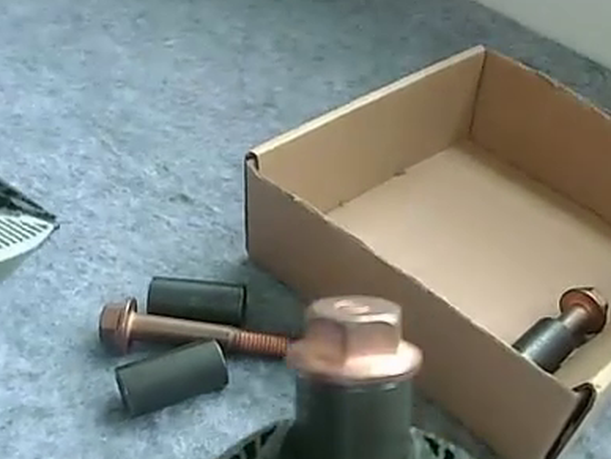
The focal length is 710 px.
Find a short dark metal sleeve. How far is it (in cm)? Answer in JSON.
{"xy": [156, 384], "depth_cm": 23.4}
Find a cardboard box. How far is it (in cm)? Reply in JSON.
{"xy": [471, 191], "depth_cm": 35.0}
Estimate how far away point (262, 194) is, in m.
0.264
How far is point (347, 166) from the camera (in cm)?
31.1
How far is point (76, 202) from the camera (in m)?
0.307
